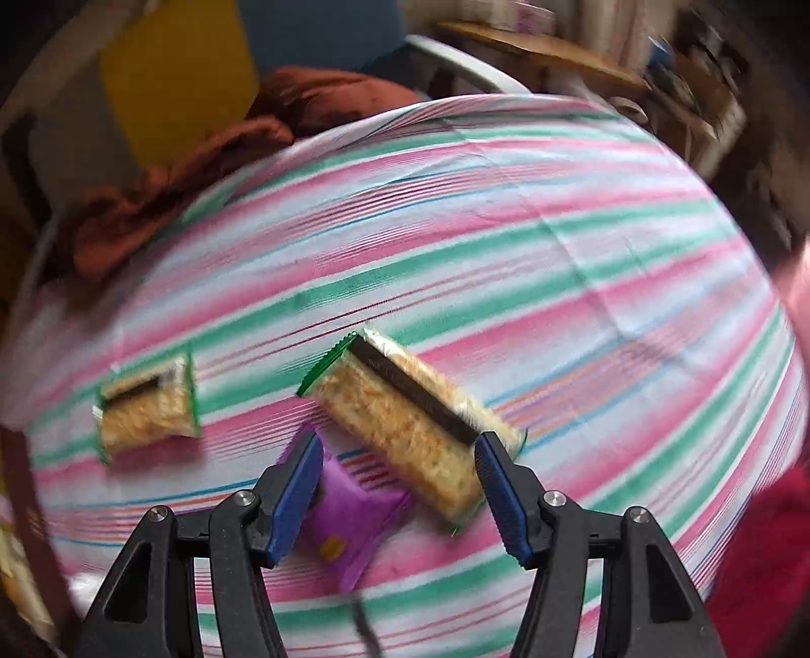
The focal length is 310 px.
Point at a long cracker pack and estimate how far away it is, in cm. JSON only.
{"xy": [405, 425], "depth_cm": 13.9}
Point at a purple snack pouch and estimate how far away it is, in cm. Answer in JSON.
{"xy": [350, 522], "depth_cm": 11.8}
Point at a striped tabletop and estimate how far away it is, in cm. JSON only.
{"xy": [507, 228], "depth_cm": 20.2}
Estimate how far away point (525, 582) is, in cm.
11.9
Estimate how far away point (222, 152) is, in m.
0.206
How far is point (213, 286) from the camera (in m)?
0.197
